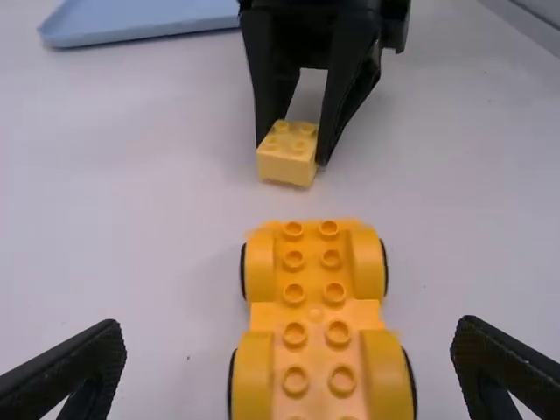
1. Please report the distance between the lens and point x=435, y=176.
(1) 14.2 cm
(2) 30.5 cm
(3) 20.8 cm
3
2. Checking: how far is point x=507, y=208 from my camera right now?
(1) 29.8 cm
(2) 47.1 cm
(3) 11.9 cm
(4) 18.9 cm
4
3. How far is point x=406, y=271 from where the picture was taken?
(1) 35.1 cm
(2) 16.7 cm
2
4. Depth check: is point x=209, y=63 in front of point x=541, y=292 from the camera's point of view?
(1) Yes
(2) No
2
